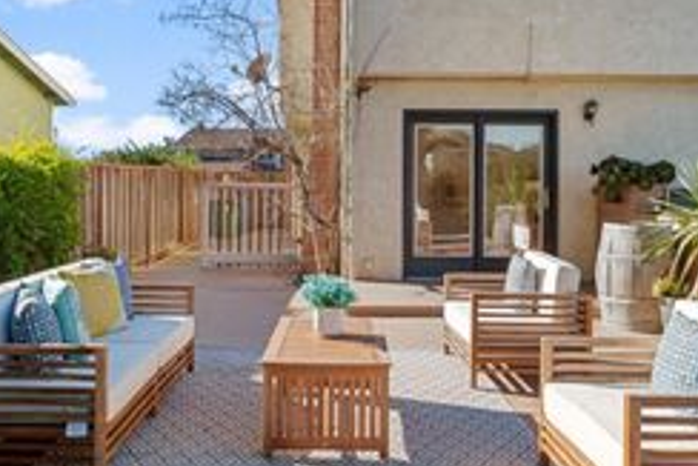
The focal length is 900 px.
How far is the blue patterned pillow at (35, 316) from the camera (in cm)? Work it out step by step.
Edges: (39, 280), (39, 344)
Physical span: about 34.2 cm
Apparent span = 344 - 280 = 64 px
Distance = focal length * physical span / apparent span = 900 * 34.2 / 64 = 480.9 cm
